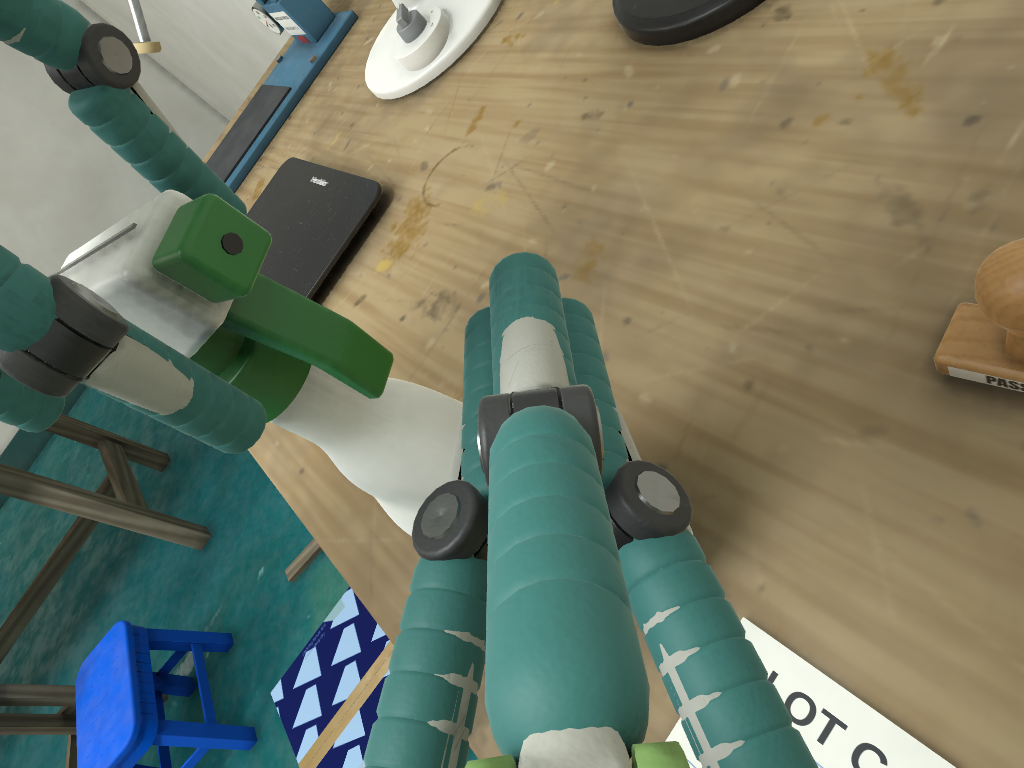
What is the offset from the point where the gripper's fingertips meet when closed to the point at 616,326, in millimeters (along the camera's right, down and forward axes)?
(61, -27, 276)

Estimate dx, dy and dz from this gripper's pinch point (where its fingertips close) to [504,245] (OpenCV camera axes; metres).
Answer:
(-0.009, -0.098, 0.379)

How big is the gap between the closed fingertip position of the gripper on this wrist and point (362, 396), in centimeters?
9.5

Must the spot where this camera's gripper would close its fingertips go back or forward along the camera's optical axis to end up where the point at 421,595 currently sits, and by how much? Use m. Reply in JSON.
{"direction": "back", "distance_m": 0.033}

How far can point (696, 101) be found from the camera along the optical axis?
1.494ft

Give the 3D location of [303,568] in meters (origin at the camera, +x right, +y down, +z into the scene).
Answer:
(-0.548, 0.485, 1.734)

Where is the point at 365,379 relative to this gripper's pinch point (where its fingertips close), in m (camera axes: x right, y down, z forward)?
(-0.042, 0.008, 0.040)

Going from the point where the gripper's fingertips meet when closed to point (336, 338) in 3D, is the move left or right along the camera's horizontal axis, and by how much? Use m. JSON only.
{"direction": "left", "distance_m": 0.047}

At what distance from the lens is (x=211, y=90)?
2.920 m

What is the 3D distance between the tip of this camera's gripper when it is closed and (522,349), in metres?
0.029

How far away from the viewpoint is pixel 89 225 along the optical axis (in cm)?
315.8

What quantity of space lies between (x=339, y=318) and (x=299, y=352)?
14 millimetres

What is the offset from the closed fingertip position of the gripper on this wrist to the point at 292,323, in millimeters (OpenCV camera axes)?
(-56, -6, 26)

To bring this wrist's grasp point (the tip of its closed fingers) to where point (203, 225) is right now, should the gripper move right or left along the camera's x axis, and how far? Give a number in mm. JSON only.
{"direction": "left", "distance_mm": 63}

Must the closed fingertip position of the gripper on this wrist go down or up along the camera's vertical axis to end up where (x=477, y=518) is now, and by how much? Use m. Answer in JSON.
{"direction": "down", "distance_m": 0.029}

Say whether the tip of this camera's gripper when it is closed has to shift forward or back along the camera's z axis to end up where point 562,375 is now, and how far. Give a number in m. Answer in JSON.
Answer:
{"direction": "back", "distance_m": 0.032}

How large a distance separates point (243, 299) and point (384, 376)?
4.2cm

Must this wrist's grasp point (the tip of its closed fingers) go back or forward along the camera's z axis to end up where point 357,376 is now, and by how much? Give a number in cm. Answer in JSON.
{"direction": "forward", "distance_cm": 3.8}

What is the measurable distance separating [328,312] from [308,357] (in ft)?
0.041

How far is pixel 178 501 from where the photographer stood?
90.58 inches
